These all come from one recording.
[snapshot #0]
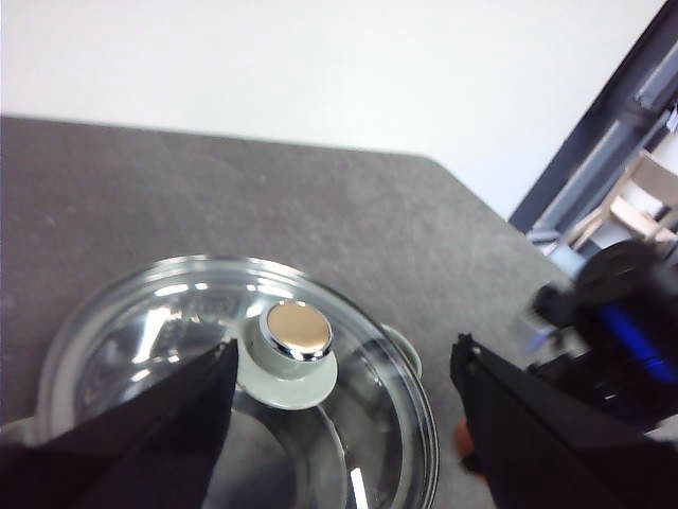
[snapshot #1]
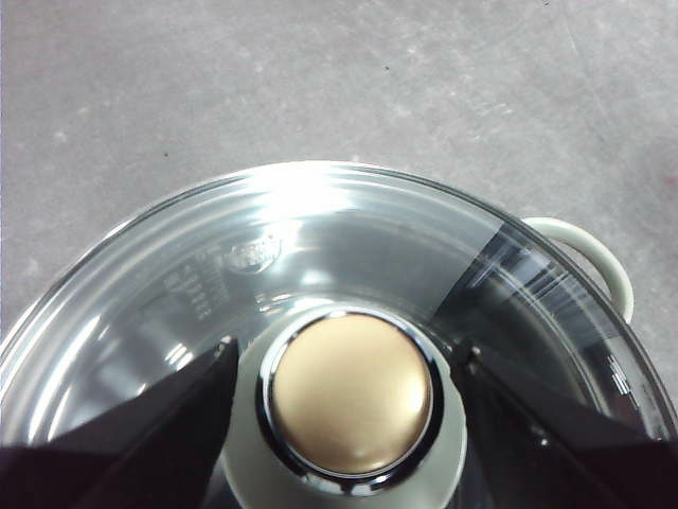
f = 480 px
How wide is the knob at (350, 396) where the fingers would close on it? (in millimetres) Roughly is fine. 37 mm
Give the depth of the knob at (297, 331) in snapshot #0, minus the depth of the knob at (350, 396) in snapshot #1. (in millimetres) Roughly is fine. 159 mm
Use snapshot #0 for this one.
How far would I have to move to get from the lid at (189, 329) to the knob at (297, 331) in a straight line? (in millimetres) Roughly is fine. 124 mm
